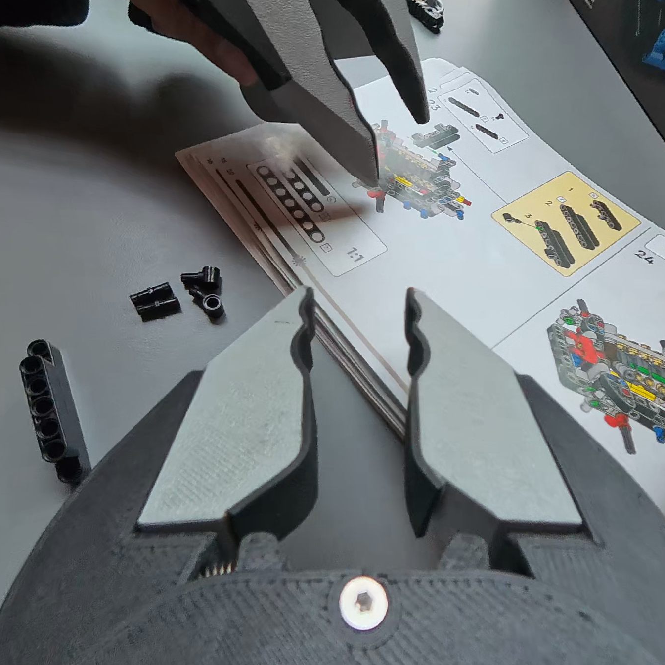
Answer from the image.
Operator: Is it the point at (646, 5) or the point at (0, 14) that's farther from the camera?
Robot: the point at (646, 5)
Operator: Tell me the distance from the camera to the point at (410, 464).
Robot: 7.8 cm
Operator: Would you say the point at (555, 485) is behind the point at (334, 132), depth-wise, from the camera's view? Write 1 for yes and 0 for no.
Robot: 0
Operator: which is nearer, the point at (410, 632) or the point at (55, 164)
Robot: the point at (410, 632)
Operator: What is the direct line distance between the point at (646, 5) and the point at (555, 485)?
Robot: 37.1 cm
